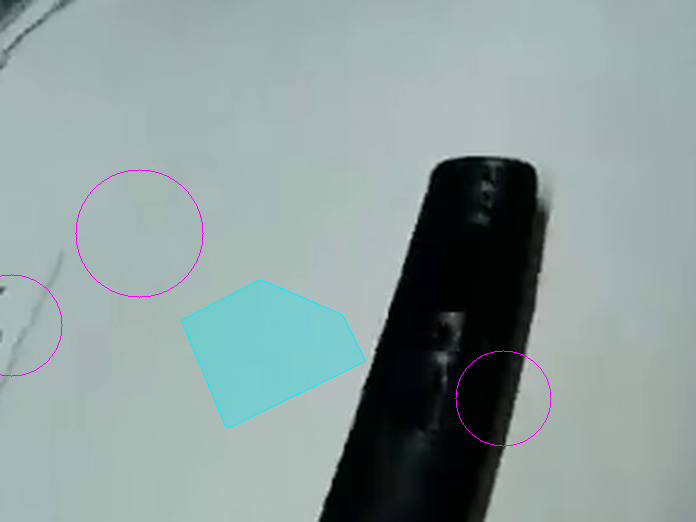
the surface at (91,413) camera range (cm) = 18.3
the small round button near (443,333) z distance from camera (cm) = 14.1
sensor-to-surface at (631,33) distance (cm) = 20.2
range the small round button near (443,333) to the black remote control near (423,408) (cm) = 2.2
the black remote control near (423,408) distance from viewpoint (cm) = 13.2
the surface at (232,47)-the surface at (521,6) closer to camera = surface at (521,6)
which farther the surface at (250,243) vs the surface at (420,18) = surface at (420,18)
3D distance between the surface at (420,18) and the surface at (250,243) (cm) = 15.0
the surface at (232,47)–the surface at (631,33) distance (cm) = 22.1
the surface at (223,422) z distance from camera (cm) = 16.3
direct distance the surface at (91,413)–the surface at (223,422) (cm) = 6.5
